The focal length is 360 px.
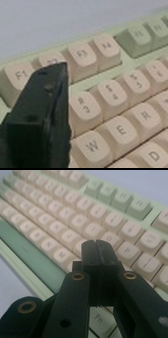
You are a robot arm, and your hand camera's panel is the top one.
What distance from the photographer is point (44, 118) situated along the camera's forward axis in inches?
2.99

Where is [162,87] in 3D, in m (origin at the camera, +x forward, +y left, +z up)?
(0.200, -0.045, -0.002)

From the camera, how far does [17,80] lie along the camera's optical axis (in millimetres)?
163

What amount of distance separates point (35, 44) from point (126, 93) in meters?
0.085

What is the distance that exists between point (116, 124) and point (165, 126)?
3.1 centimetres

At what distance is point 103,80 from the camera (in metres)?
0.191

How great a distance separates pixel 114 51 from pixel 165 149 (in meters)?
0.062

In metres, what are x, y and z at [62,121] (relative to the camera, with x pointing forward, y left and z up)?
(0.093, 0.005, -0.010)

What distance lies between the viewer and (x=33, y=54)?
181 mm

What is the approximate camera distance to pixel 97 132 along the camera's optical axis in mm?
162

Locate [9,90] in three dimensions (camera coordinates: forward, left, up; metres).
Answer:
(0.163, 0.034, -0.003)

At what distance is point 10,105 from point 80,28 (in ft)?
0.401

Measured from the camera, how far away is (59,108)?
89 millimetres

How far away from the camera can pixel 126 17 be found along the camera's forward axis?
11.82 inches

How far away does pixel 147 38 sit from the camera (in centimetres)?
21.7

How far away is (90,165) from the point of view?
0.151 m
